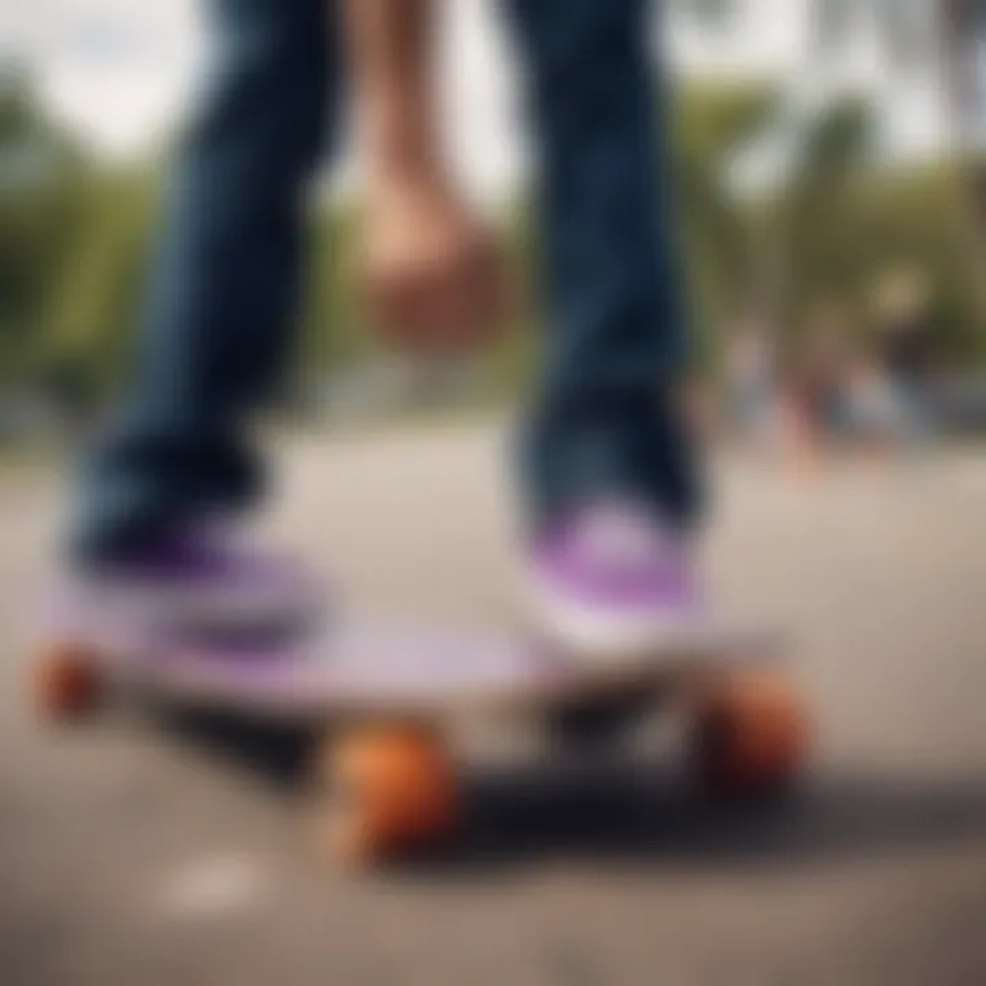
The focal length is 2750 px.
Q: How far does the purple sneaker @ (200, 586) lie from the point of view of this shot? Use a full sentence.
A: The camera is separated from the purple sneaker @ (200, 586) by 2.40 metres.
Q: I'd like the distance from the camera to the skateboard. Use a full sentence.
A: The skateboard has a depth from the camera of 2.19 metres.
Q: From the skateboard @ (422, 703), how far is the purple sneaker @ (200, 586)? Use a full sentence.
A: The vector from the skateboard @ (422, 703) to the purple sneaker @ (200, 586) has a length of 0.30 metres.
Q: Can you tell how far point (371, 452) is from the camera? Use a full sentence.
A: From where the picture was taken, point (371, 452) is about 2.27 metres away.
